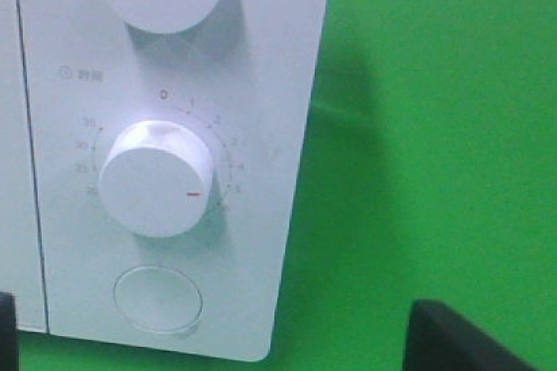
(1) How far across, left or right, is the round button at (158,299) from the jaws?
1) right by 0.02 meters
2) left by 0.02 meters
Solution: 2
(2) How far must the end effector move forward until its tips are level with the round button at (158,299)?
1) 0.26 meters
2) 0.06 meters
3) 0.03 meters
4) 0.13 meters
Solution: 4
